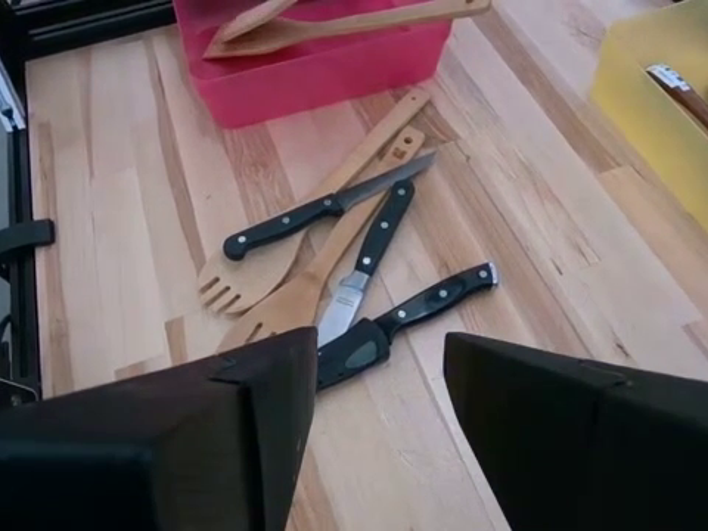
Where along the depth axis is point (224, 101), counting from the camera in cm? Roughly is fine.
44 cm

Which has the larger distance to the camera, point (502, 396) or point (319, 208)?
point (319, 208)

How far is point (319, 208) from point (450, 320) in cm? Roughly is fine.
14 cm

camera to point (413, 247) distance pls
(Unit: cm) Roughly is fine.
41 cm

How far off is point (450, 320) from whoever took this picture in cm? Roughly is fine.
38 cm

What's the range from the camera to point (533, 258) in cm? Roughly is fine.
40 cm

